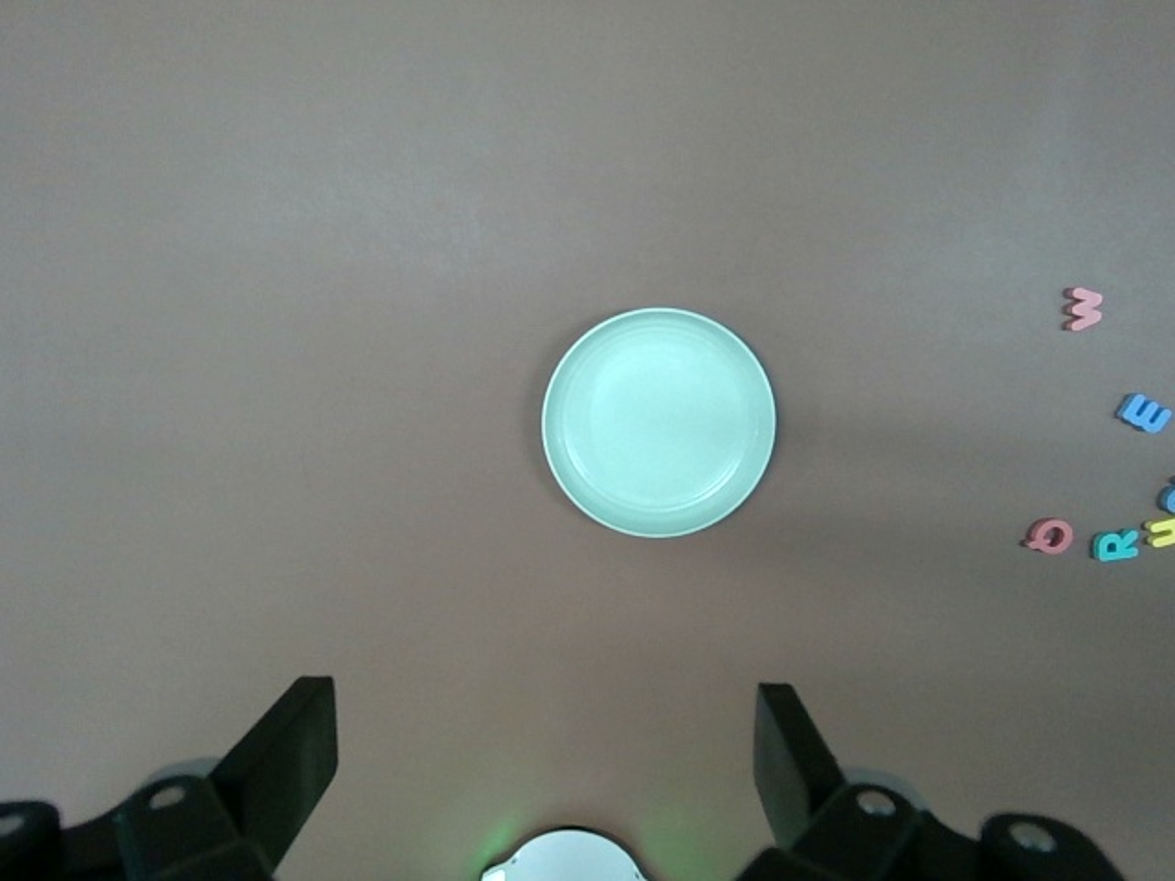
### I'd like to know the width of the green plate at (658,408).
20.0cm

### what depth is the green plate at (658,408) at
63.0cm

